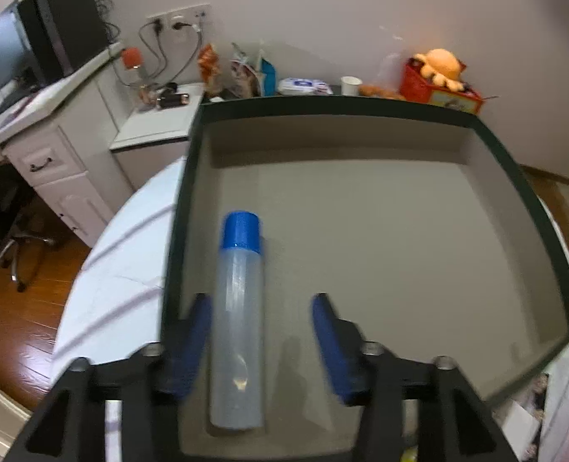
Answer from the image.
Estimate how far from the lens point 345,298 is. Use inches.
6.1

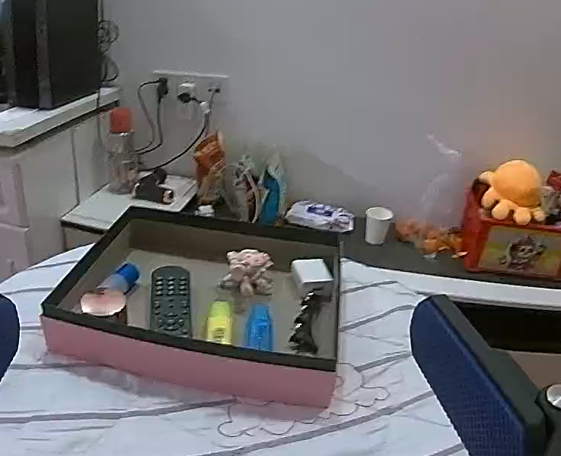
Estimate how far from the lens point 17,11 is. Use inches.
39.7

